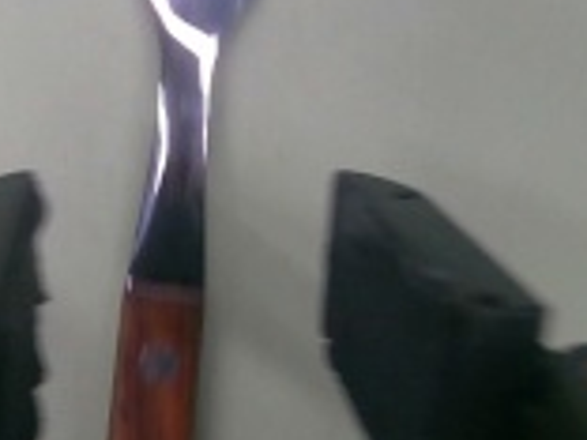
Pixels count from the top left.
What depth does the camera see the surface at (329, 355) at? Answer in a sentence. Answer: From the lens, the surface at (329, 355) is about 0.104 metres away.
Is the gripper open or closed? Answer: It is open.
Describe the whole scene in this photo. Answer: A shiny metal utensil with a reddish-brown handle lies on a plain greyish surface. Two dark gripper fingers are visible, one at the left edge and one on the right, with the utensil between them.
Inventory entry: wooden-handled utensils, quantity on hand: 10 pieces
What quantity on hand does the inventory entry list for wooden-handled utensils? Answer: 10 pieces
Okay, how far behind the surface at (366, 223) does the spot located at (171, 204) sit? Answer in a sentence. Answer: The additional distance from the camera to the spot located at (171, 204), beyond the surface at (366, 223), is 0.044 metres.
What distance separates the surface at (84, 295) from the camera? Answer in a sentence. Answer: The depth of the surface at (84, 295) is 0.140 metres.
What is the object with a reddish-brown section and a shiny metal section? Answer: It looks like a utensil with a wooden-looking handle, though its top end is out of view.
